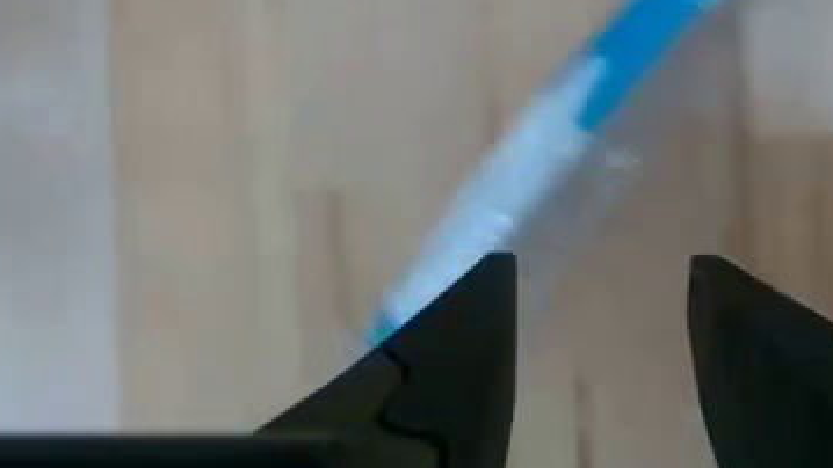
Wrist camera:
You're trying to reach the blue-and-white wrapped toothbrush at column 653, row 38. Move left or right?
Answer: right
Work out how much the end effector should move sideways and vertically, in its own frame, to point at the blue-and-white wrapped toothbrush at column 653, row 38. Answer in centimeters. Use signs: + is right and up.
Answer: (1.0, 3.0)
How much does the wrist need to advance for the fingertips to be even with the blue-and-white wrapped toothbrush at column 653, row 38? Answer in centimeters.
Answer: 3.1
